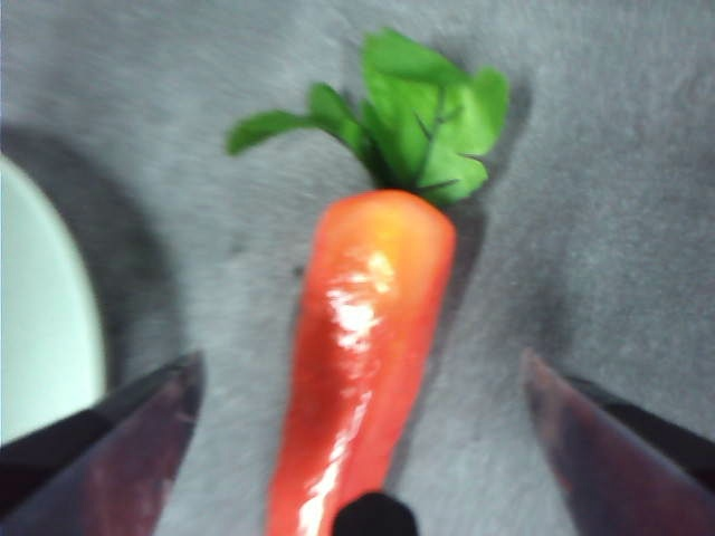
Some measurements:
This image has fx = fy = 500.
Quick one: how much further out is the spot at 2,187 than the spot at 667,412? Looks like 3.7 cm.
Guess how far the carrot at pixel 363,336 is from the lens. I'd estimate 12.5 cm.
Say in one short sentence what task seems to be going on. The gripper seems to be reaching to pick up the toy carrot.
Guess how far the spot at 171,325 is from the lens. About 17.0 cm.
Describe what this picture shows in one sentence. A shiny orange-red toy carrot with green leaves lies on a grey surface between two blurry gripper fingers, with part of a pale round-edged object at the left.
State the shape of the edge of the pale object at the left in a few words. Smoothly curved, like part of a circle.
